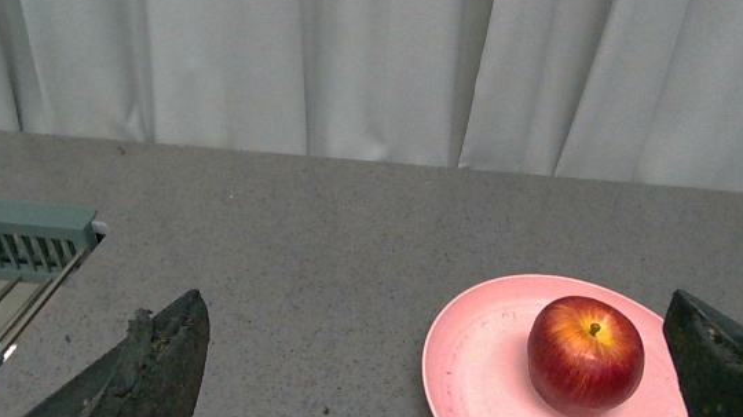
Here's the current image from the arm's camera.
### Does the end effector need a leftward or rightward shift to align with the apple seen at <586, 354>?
right

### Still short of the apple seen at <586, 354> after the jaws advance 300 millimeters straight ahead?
No

